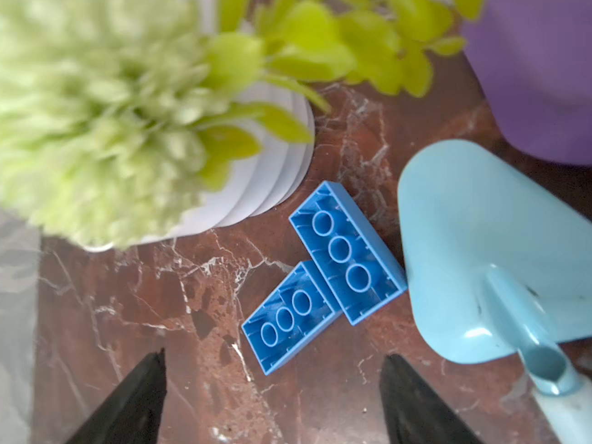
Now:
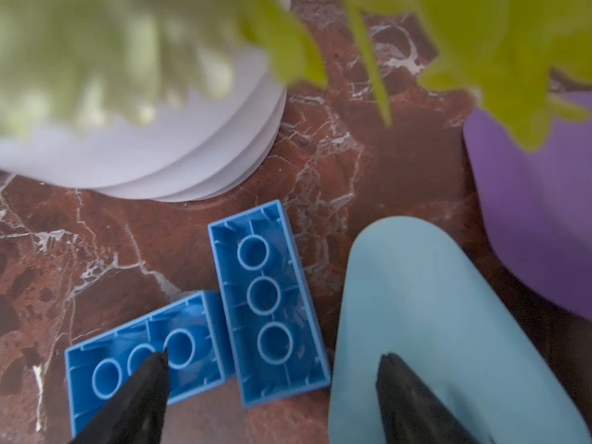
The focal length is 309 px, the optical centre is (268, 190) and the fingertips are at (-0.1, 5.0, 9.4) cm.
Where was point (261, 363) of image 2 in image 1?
[356, 294]
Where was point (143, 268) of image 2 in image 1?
[267, 262]
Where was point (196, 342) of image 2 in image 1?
[310, 295]
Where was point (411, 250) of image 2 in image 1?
[443, 169]
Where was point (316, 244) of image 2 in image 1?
[373, 196]
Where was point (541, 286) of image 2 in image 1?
[552, 154]
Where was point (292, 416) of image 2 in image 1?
[399, 325]
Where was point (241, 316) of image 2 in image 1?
[334, 268]
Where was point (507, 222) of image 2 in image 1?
[511, 112]
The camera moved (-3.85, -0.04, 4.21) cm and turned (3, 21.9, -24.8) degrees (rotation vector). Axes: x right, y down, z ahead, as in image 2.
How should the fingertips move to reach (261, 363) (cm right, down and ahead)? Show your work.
Match in image 1: (356, 294)
Lens distortion: small
With the camera's turn undone = (356, 294) rotated by (-3, -21.9, 24.8) degrees = (184, 314)
Parallax in x = 184 − 261 = -77 px
Pixels from centre = 184 − 268 = -84 px
Depth = (focal length × move right − pixels from centre × move ahead) / parallax = (309 × (-3.85) − (-84) × 4.21) / (-77) = (-1189.65 − (-353.64)) / (-77) = -836.01 / (-77) = 10.9 cm
Right of the camera ≈ -0.3 cm
Down from the camera ≈ 5.7 cm
Offset = (right, down, depth) − fingertips = (-0.3, 5.7, 10.9) − (-0.1, 5.0, 9.4) = (-0.2, 0.7, 1.5) cm
Between the fingers? maybe
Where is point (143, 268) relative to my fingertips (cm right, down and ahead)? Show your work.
Match in image 1: (267, 262)
Lens distortion: small, but non-square pixels can throw off triangulation
Depth ≈ 15.6 cm
Right of the camera ≈ -6.3 cm
Down from the camera ≈ 3.7 cm
Offset = (right, down, depth) − fingertips = (-6.3, 3.7, 15.6) − (-0.1, 5.0, 9.4) = (-6.2, -1.3, 6.2) cm
Between the fingers? no
